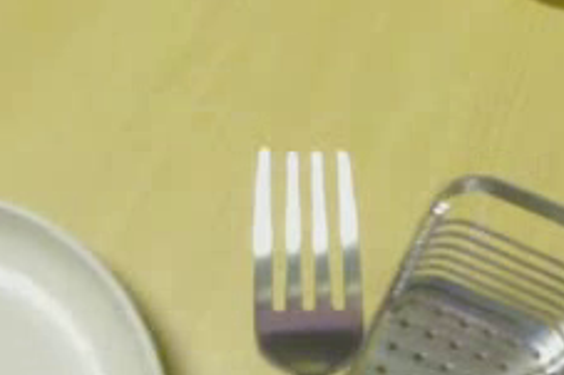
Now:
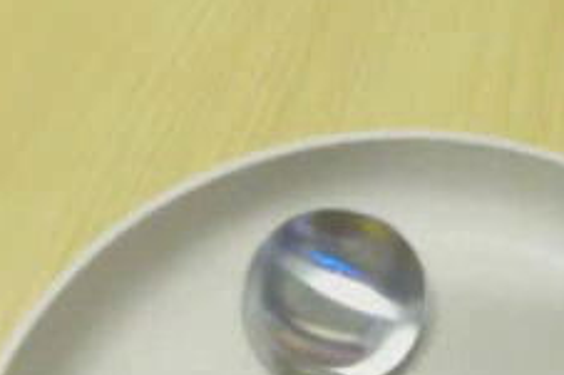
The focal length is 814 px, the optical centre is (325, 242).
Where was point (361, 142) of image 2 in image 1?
out of view
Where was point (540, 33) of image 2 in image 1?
[153, 86]
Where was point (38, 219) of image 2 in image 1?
out of view
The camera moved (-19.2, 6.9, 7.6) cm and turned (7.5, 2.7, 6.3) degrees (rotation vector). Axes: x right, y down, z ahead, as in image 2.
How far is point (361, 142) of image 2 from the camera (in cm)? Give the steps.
In image 1: out of view, so can't triangulate
Estimated depth ≈ 22.4 cm
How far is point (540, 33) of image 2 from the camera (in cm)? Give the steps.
In image 1: (153, 86)
Lens distortion: too large to triangulate
Estimated depth ≈ 30.7 cm
